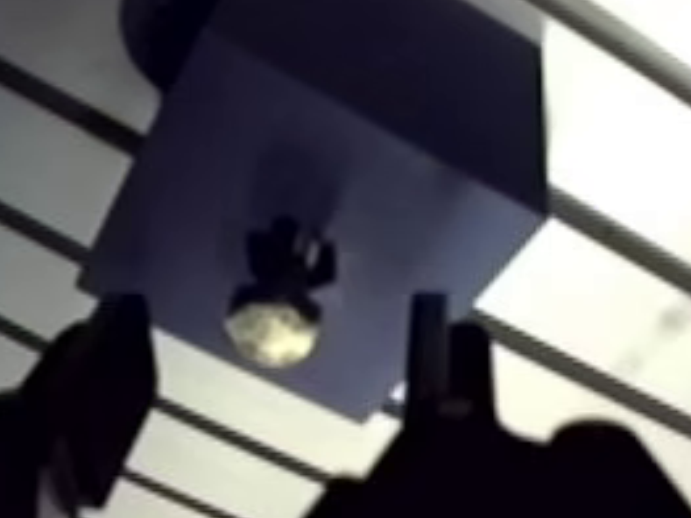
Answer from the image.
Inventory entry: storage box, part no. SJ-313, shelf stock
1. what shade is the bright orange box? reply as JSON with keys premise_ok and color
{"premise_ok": false, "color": "dark blue"}
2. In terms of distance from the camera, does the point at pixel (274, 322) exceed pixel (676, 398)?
No.
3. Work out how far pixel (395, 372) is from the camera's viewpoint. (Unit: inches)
8.7 inches.
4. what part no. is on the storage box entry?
The part number is SJ-313.
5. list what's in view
A dark blue box, a small dark object with a pale yellowish rounded end, dark gripper fingers, and a pale surface with dark stripes.
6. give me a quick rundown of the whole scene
A blue boxy object sits over a pale surface crossed by dark parallel stripes. A small dark item with a yellowish rounded end shows against the box, and black gripper parts come in from the bottom. The image is blurry and the right side is overexposed.
